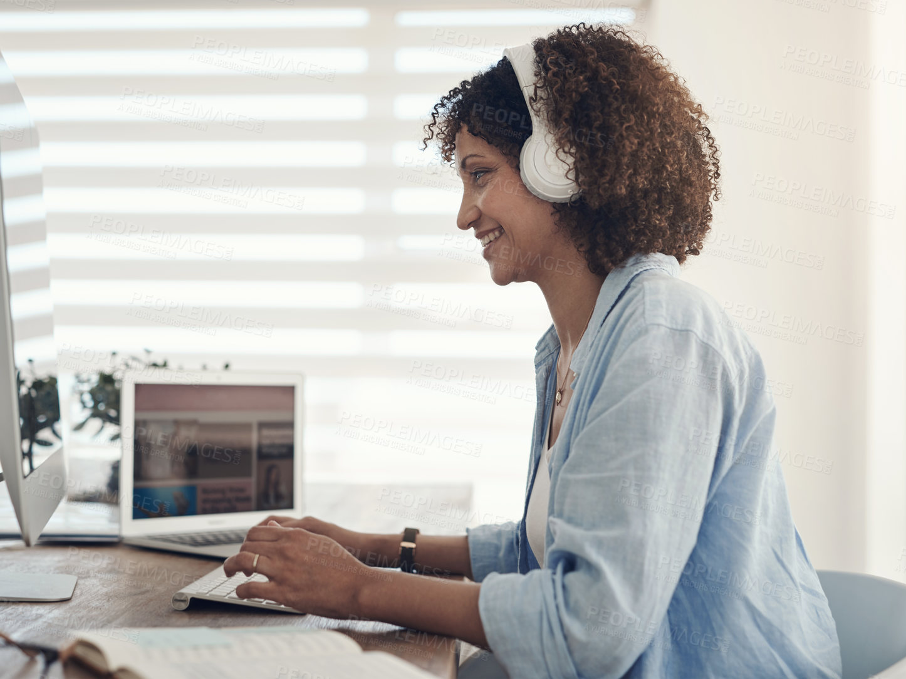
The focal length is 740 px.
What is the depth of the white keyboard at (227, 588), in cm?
103.9
